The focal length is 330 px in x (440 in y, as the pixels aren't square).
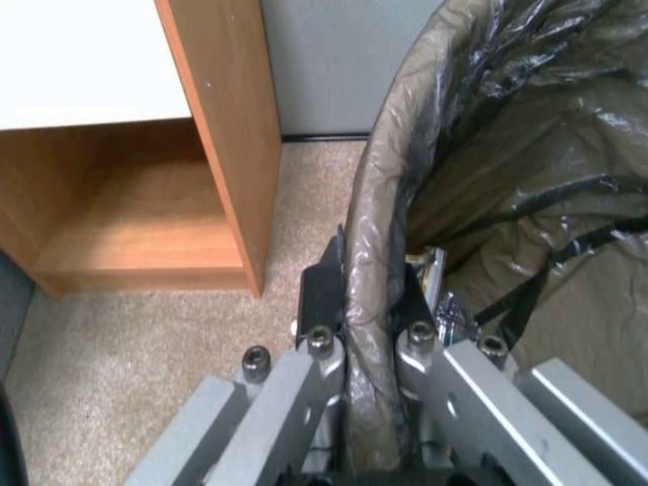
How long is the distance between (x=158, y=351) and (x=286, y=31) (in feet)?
1.45

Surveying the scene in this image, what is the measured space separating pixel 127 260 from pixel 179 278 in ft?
0.26

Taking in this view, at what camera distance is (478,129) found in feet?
0.56

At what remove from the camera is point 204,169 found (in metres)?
0.60

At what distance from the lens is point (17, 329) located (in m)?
0.52

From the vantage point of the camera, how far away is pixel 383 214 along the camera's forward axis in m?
0.11

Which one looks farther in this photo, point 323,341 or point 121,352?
point 121,352

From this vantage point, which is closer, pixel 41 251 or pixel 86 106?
pixel 86 106

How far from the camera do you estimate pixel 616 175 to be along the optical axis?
18.3 centimetres

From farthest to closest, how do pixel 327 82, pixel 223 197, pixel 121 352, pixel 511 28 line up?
pixel 327 82
pixel 121 352
pixel 223 197
pixel 511 28

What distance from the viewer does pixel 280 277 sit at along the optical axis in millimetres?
542

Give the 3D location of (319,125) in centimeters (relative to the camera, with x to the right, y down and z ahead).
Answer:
(-0.8, -18.5, 68.1)

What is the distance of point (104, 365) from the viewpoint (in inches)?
19.59

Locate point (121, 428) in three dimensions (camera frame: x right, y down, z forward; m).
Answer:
(-0.278, 0.188, 0.452)

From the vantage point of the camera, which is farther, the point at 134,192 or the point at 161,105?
the point at 134,192

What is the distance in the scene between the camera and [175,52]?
27.5cm

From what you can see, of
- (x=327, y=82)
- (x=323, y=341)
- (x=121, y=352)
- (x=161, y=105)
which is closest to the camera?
(x=323, y=341)

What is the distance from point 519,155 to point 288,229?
43.5cm

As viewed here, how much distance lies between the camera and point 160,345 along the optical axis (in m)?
0.51

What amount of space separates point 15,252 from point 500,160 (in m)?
0.64

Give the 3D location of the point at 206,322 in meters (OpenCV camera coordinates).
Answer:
(-0.182, 0.090, 0.517)

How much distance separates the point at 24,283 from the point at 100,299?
119mm

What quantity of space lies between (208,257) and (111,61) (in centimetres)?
26.3
